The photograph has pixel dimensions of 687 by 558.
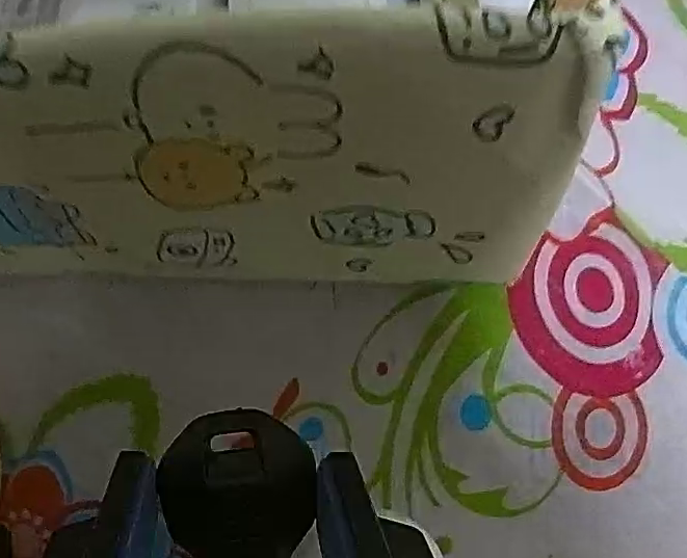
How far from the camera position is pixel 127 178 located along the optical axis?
0.103 meters

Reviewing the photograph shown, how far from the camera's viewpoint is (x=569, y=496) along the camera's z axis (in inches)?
6.13

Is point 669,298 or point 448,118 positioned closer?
point 448,118

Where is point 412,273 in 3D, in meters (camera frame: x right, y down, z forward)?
(0.016, -0.001, 0.149)

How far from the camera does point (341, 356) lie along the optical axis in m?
0.164

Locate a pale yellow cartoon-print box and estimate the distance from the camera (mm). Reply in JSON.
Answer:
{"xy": [135, 141], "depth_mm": 92}

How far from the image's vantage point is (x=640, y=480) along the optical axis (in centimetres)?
15.8

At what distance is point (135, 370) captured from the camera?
159 mm

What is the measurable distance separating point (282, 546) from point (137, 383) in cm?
6.3

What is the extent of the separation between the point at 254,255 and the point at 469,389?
66 millimetres

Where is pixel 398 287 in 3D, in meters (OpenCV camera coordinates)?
(0.015, 0.002, 0.171)

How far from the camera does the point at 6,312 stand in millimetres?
161

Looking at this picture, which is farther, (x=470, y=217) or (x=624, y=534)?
(x=624, y=534)

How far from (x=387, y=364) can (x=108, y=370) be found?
0.239 ft

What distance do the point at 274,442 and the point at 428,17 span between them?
8.5 cm

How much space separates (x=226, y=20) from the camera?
73mm

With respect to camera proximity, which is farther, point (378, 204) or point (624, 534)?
point (624, 534)

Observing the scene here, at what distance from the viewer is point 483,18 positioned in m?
0.075

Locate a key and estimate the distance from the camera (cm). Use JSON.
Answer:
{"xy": [234, 515], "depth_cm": 11.6}
